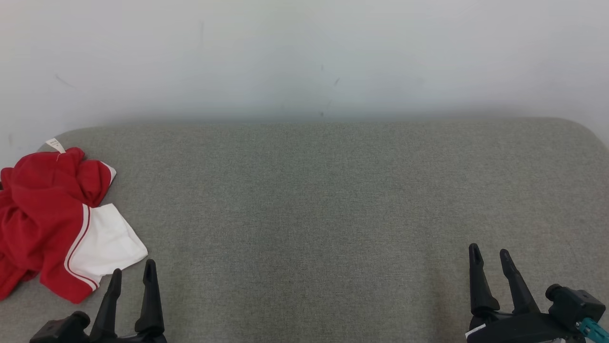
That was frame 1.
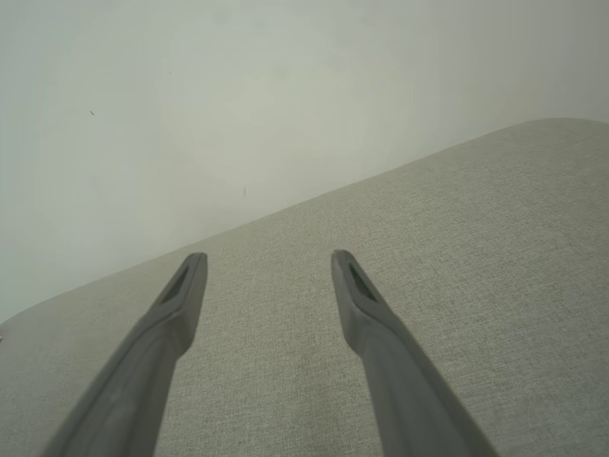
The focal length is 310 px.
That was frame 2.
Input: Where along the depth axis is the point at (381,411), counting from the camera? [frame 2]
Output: roughly 7 cm
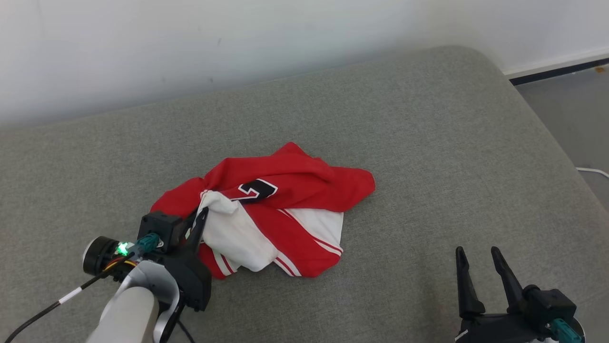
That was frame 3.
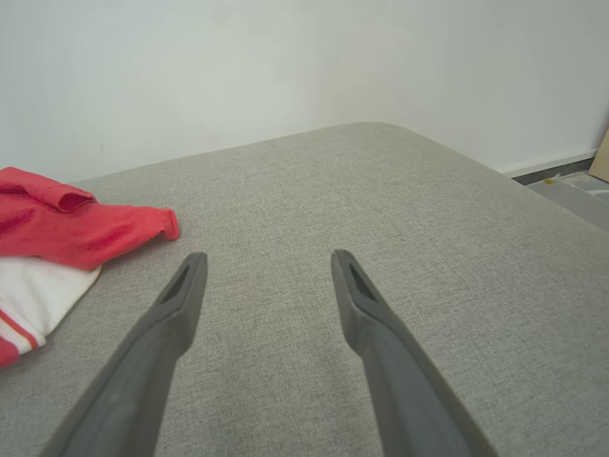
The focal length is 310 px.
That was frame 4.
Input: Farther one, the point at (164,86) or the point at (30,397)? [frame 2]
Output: the point at (164,86)
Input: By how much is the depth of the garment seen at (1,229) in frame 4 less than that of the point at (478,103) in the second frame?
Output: 37 cm
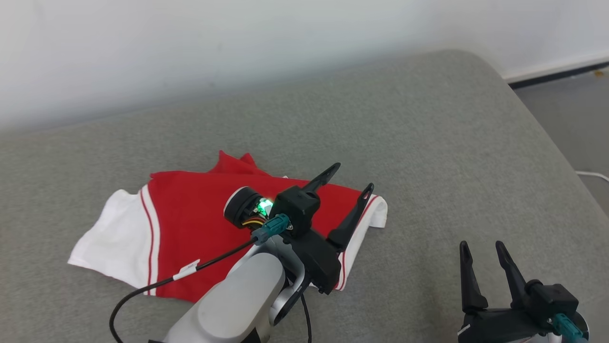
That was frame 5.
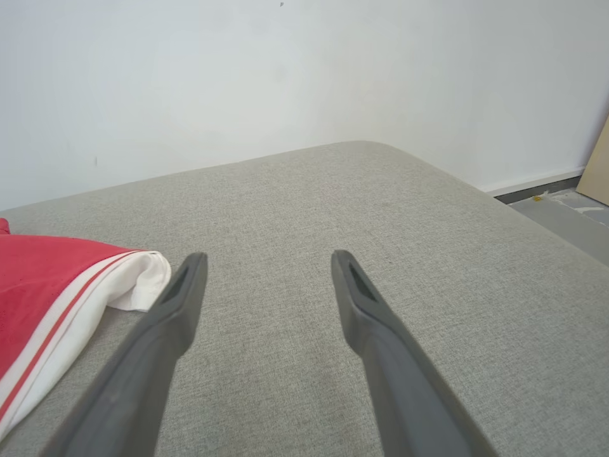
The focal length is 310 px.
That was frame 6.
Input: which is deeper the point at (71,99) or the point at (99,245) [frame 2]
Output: the point at (99,245)
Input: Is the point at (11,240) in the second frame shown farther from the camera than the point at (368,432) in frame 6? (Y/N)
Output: Y
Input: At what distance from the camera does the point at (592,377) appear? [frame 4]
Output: roughly 16 cm
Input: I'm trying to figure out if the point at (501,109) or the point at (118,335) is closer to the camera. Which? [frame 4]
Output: the point at (118,335)
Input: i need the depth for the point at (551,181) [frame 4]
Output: roughly 90 cm
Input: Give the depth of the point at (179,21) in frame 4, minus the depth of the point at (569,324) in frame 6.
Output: 30 cm
